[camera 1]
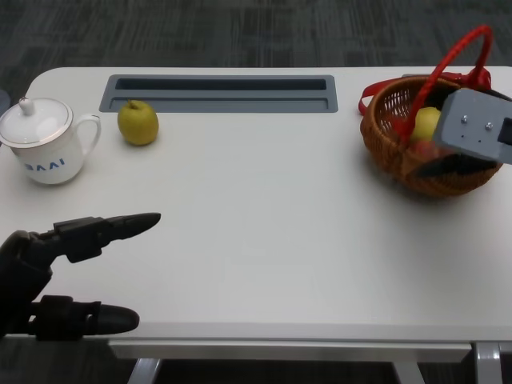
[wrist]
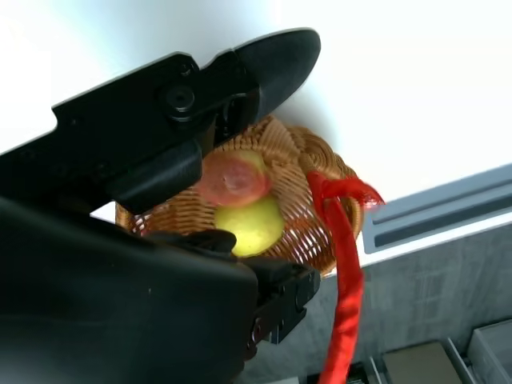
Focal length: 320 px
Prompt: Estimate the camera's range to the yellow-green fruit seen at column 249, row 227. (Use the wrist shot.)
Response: About 233 millimetres.

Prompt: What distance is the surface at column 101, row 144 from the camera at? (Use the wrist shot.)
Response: About 64 millimetres.

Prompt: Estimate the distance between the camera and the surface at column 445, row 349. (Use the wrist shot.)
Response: About 2263 millimetres.

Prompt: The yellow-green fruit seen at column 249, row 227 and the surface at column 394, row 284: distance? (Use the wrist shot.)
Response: About 1658 millimetres.

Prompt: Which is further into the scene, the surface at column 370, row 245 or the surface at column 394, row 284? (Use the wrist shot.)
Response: The surface at column 394, row 284.

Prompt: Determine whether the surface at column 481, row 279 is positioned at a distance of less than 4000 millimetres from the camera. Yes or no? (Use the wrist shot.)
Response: Yes.

